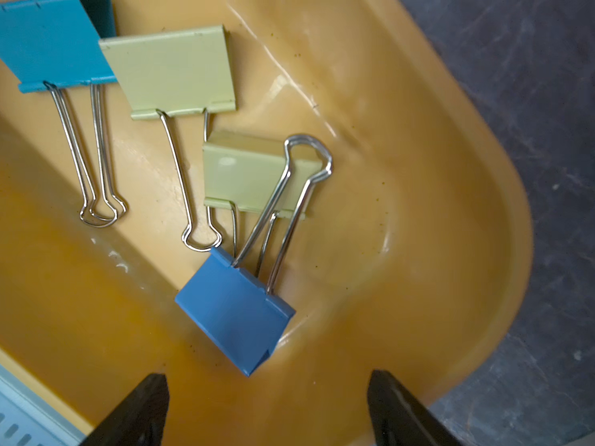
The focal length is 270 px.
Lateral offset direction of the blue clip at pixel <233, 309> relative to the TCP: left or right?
left

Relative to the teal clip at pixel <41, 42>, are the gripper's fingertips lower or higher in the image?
Lower.

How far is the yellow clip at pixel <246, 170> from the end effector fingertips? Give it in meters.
0.082

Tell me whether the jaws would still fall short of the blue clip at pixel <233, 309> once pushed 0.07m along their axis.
No.

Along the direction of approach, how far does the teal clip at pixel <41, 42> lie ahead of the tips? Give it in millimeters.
75

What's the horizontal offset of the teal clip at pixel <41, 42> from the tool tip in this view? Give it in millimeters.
left by 97

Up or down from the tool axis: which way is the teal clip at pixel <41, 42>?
up

